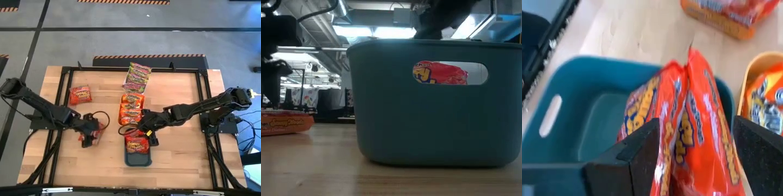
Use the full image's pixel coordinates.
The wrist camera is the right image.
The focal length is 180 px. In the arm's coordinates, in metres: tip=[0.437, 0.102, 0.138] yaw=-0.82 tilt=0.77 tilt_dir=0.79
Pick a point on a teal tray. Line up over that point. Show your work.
Teal tray: at (574, 103)
Where the gripper would land: (691, 142)
Gap right in the picture ≈ -0.149 m
Gap up in the picture ≈ 0.059 m
Picture right, in the arm's axes = (cos(yaw), sin(yaw)) = (cos(-0.82), sin(-0.82)) = (0.682, -0.731)
Picture up, in the arm's axes = (-sin(yaw), cos(yaw)) = (0.731, 0.682)
Move = gap right × picture right + gap up × picture up = -0.149 × (0.682, -0.731) + 0.059 × (0.731, 0.682) = (-0.058, 0.149) m
Target = tip + move = (0.437, 0.102) + (-0.058, 0.149) = (0.379, 0.251) m
Length of the move = √((-0.058)² + 0.149²) = 0.160 m
Lined up before the move (within 0.02 m)? 0.160 ≥ 0.02, so no
